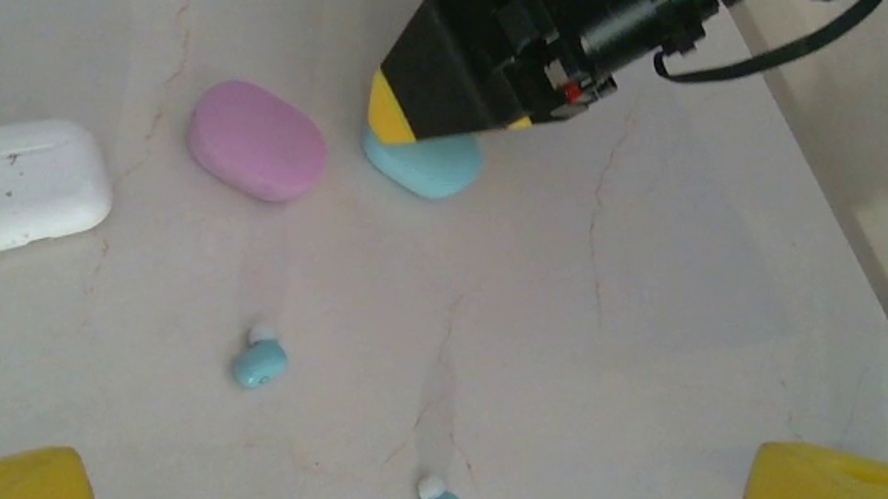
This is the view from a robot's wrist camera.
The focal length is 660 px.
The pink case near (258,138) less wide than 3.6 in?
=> yes
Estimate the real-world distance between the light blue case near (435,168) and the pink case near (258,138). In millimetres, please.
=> 91 mm
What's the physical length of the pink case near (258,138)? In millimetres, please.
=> 61 mm
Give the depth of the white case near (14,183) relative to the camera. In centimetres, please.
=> 22.7 cm
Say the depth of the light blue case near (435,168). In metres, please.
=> 0.323 m
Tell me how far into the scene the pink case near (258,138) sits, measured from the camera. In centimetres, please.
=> 27.5 cm
